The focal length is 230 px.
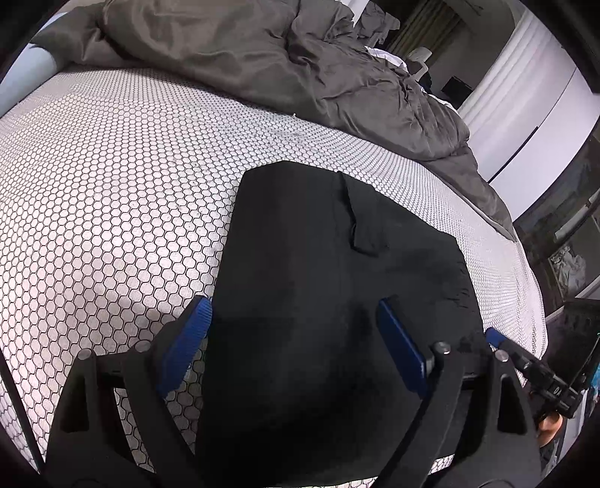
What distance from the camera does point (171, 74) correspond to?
12.23 inches

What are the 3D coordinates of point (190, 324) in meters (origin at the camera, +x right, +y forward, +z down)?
(-0.044, 0.086, 0.035)

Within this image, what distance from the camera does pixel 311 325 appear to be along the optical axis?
0.111 m

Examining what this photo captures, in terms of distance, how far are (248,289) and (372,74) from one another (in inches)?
21.44

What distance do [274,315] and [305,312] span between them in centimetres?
1.5

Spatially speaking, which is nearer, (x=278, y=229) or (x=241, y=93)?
(x=278, y=229)

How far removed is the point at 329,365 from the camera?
0.335 feet

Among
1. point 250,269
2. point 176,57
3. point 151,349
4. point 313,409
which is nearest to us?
point 151,349

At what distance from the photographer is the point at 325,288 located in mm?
123

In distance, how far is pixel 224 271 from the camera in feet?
0.418

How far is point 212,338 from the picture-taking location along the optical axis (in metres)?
0.106

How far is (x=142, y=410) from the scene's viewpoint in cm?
3.8

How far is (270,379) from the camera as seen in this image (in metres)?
0.094

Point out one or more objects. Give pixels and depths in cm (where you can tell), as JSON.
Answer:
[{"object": "crumpled grey duvet", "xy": [282, 64], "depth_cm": 31.1}, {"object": "honeycomb-patterned white mattress", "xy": [113, 188]}, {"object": "black pants", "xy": [338, 286]}]

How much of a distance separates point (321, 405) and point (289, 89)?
403mm

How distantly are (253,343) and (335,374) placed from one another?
1.74 inches

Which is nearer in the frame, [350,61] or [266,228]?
[266,228]

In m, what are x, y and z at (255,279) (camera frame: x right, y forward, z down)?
(-0.020, 0.121, 0.021)
